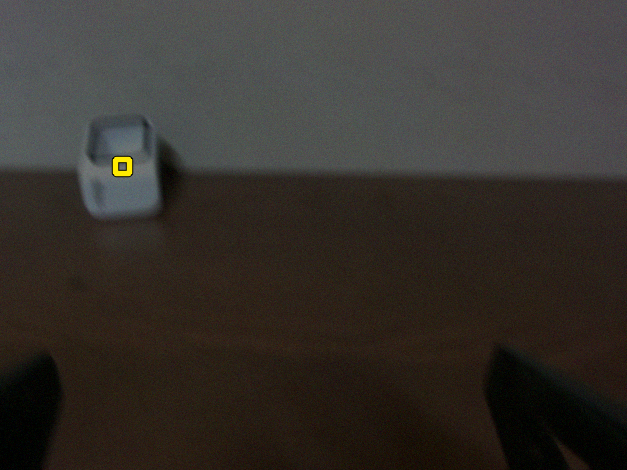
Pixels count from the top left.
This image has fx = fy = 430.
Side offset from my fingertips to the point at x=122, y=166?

Left 16.7 centimeters.

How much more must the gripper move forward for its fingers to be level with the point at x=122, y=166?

Around 39.8 centimeters.

